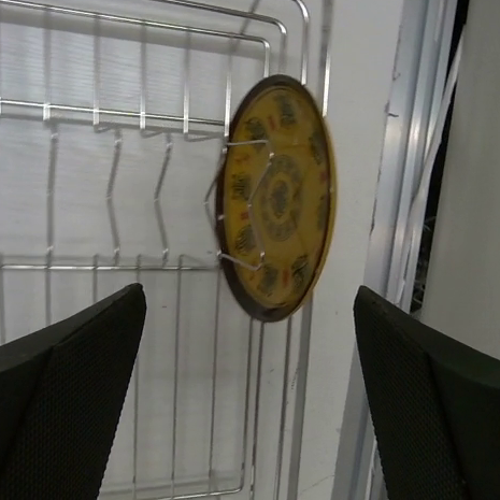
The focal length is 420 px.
How far must the arm move sideways so the gripper is aligned with the yellow plate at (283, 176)?
Answer: 1.6 cm to the right
Please tell me the depth of the rack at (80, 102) as seen from the camera.
A: 19.8 cm
B: 45.3 cm
C: 30.0 cm
Answer: C
Let me know the depth of the yellow plate.
A: 26.1 cm
B: 55.8 cm
Answer: A
The rack left of the gripper?
A: No
B: Yes
Answer: B
